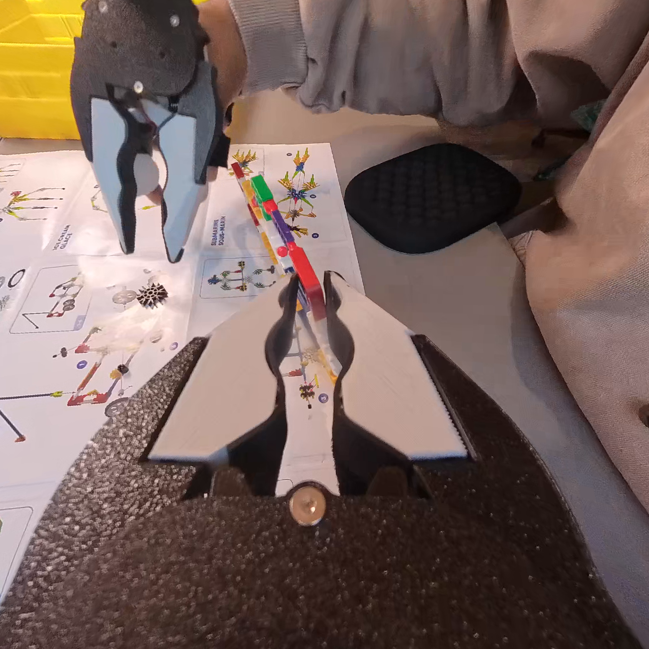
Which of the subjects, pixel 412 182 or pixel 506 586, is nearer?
pixel 506 586

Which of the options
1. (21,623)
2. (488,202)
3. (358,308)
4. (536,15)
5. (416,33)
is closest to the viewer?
(21,623)

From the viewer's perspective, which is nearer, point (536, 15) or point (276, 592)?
point (276, 592)

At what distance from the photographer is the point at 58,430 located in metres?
0.20

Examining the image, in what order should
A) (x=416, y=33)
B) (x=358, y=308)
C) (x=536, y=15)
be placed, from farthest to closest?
(x=416, y=33) > (x=536, y=15) > (x=358, y=308)

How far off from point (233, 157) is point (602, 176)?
1.162 feet

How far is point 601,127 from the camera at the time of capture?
9.08 inches

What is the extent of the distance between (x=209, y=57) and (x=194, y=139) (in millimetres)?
67

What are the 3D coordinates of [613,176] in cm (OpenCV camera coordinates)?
(18.2, -9.5, 19.6)

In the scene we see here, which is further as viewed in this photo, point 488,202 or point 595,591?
point 488,202

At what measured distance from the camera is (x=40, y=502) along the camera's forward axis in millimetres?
179

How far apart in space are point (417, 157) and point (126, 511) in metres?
0.39

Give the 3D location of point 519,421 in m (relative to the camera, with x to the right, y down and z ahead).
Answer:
(0.129, 0.063, 0.213)

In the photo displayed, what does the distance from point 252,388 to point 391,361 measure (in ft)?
0.13

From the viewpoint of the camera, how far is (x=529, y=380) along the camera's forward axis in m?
0.23

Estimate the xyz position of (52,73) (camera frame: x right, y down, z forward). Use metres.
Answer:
(-0.293, -0.271, 0.312)

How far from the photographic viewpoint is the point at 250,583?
0.149ft

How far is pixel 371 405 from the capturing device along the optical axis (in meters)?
0.08

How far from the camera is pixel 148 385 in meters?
0.08

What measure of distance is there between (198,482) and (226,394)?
0.02m

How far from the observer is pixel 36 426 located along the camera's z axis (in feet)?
0.66

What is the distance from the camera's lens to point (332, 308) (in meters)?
0.12
